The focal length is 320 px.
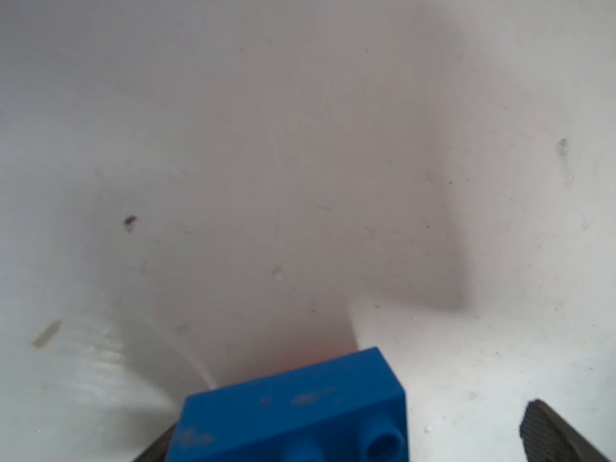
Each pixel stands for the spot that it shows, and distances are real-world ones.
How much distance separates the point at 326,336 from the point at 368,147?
0.057m

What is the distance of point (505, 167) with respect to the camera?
0.328 ft

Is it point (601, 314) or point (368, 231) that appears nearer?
point (368, 231)

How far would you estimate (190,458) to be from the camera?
0.066m

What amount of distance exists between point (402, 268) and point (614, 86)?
0.102 meters

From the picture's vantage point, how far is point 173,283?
9.3cm

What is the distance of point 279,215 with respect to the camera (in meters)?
0.093

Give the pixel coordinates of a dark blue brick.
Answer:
[285, 415]

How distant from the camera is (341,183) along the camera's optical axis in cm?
9.3

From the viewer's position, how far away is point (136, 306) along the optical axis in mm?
93

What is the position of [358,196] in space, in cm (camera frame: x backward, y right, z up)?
(-9.5, 1.6, 1.0)

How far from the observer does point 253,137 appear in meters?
0.088

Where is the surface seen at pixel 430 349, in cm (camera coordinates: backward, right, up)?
(-11.1, 4.6, -4.1)

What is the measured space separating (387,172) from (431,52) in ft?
0.115

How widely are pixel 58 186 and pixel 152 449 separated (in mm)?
62

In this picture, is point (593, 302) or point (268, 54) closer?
point (268, 54)

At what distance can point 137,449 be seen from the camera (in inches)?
4.02

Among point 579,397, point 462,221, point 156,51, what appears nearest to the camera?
point 156,51
